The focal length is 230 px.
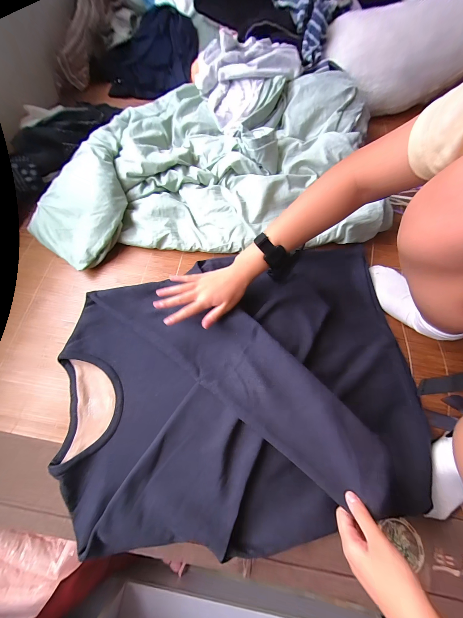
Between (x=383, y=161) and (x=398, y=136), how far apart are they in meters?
0.028

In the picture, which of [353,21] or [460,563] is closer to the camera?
[460,563]

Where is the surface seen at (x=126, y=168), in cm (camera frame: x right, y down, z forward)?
(-23.5, -31.5, 50.5)

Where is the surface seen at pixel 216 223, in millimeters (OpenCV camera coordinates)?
(-34, -187, 498)

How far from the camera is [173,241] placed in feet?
1.655

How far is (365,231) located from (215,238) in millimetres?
340

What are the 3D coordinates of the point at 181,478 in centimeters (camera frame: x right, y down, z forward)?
(-8.2, 27.6, 36.9)

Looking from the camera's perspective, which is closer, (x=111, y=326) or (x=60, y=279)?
(x=111, y=326)

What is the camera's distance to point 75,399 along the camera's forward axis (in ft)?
1.376

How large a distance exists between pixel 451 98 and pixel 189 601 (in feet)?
3.850

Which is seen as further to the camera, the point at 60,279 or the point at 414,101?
the point at 414,101

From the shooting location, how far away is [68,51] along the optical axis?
0.686m

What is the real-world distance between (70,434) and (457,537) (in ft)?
2.251

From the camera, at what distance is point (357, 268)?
0.524 metres

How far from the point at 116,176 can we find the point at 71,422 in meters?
0.505

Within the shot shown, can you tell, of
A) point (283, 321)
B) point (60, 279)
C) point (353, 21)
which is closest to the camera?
point (283, 321)

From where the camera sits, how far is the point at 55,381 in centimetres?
43.2

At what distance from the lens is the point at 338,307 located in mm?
468

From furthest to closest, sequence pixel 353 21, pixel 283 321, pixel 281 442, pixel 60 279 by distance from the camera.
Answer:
1. pixel 353 21
2. pixel 60 279
3. pixel 283 321
4. pixel 281 442

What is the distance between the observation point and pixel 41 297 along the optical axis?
0.486m

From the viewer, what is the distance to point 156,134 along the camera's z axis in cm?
56.5

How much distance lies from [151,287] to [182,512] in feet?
1.276

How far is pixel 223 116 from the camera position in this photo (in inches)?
21.67
